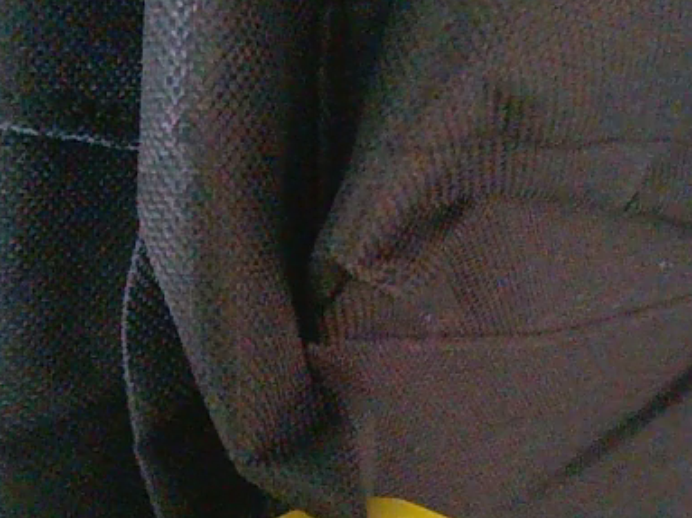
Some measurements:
1. From where this photo was taken, how far away is the spot at pixel (140, 264)? I need it in mm.
The camera is 85 millimeters from the spot at pixel (140, 264).
2. In this image, is the spot at pixel (37, 394) over 54 millimeters away from the camera? True or false?
True
3. Need depth of the spot at pixel (206, 331) from the camera. I need it in mm.
About 78 millimeters from the camera.
4. So how far away from us is the spot at pixel (22, 349) in this picture? I need it in mm.
Roughly 88 millimeters.
5. the depth at the spot at pixel (327, 426)? I need it in mm.
Close to 88 millimeters.
6. How far does the camera sit from the spot at pixel (320, 44)? I need it in mm.
87 millimeters.
7. Work out how far the spot at pixel (130, 24) is from the camera's viewpoint. I need it in mm.
Roughly 86 millimeters from the viewpoint.
